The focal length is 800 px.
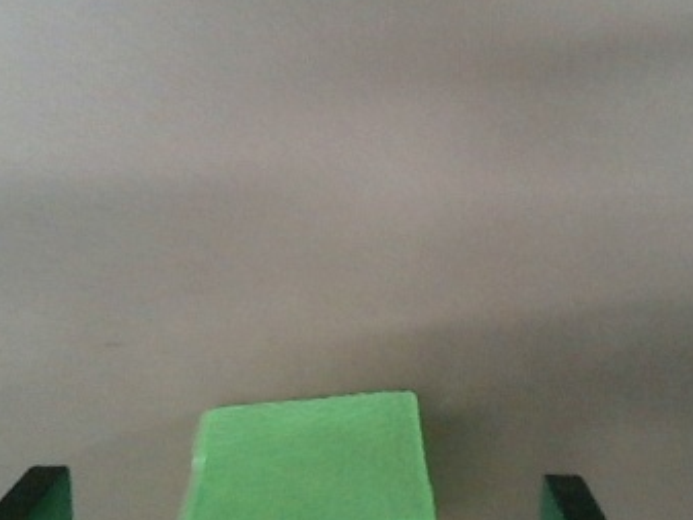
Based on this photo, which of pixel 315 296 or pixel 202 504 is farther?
pixel 315 296

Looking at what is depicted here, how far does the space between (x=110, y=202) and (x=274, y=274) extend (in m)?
0.048

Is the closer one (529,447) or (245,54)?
(245,54)

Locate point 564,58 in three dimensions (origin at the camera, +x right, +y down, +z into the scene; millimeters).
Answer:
(56, -52, 200)

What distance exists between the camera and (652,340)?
0.224 m

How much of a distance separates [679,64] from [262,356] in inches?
5.36

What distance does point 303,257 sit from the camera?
217 mm

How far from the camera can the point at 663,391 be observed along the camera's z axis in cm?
22.9

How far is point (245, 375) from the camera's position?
228 millimetres

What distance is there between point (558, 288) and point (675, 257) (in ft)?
0.109

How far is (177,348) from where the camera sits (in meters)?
0.226

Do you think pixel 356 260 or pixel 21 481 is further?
pixel 356 260

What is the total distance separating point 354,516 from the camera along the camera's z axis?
0.175m

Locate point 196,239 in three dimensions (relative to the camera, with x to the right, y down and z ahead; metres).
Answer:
(-0.040, -0.006, 0.216)

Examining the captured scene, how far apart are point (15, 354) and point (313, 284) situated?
8.7cm

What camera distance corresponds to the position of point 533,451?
0.235 m

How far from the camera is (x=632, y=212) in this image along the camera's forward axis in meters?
0.213

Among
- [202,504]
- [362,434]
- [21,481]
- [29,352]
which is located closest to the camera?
[21,481]

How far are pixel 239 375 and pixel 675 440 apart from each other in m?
0.128

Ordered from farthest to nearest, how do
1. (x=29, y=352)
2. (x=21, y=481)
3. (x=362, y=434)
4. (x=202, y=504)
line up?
(x=29, y=352), (x=362, y=434), (x=202, y=504), (x=21, y=481)

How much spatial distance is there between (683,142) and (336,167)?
9.2cm

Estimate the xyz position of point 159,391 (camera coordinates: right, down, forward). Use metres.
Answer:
(-0.053, 0.037, 0.230)

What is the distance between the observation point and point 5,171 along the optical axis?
0.211 meters
